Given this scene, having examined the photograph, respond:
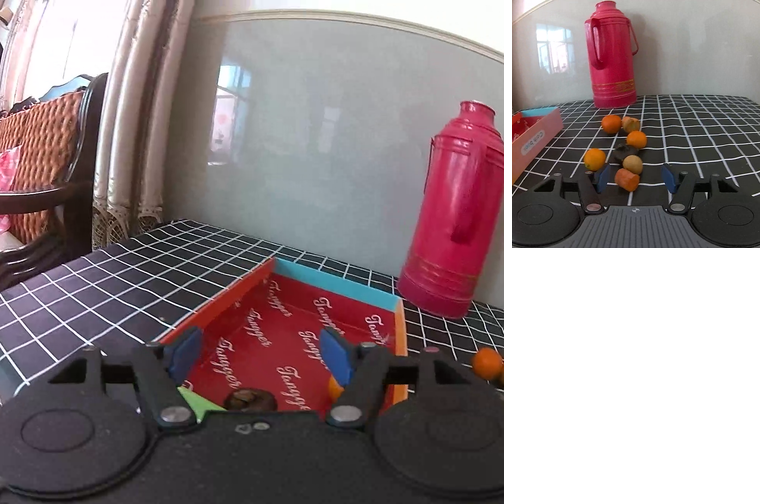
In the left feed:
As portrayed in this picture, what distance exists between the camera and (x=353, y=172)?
0.53 metres

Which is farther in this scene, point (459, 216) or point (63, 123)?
point (63, 123)

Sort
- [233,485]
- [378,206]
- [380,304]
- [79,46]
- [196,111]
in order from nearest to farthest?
1. [233,485]
2. [380,304]
3. [378,206]
4. [196,111]
5. [79,46]

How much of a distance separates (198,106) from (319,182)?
13.68 inches

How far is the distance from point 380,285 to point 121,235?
0.56 m

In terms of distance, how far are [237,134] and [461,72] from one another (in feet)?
1.69

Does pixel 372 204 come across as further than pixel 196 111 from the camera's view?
No

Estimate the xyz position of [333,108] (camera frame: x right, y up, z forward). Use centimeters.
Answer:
(16.2, 29.1, 51.5)

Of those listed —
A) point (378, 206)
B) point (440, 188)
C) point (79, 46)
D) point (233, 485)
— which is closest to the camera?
point (233, 485)

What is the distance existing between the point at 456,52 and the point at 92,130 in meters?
0.89

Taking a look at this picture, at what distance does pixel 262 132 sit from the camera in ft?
1.92

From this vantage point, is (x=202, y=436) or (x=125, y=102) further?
(x=125, y=102)

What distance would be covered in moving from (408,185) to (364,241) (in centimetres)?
14.7

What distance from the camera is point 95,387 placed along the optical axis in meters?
0.07

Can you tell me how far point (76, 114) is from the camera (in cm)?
63.1

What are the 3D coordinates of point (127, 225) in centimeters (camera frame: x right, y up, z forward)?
(-28.8, 6.3, 62.7)

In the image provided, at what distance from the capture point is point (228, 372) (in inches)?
9.33

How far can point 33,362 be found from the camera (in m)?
0.19

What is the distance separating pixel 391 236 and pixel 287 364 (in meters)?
0.39

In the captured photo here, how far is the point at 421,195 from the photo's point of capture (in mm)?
484

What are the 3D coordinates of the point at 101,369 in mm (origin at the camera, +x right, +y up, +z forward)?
(-48, -37, 77)

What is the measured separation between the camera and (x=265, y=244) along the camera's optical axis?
1.926 ft

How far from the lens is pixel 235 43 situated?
55.7 cm
